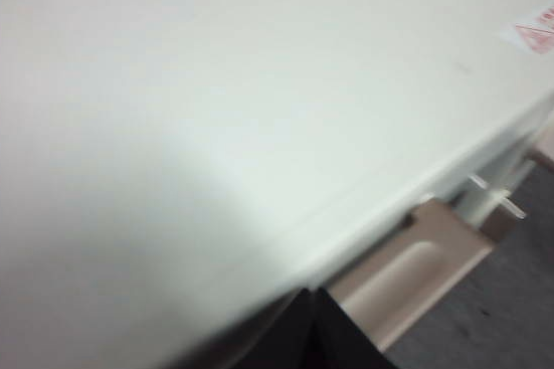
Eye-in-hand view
The gripper's remaining advance to be level with the handle located at column 412, row 275 is 0.5 in.
To line up with the handle located at column 412, row 275, the gripper must shift right.
Measured sideways from the fingers, the position of the warning sticker located at column 548, row 27 is 4.0 in to the right.
The warning sticker located at column 548, row 27 appears at a camera distance of 7.8 in.
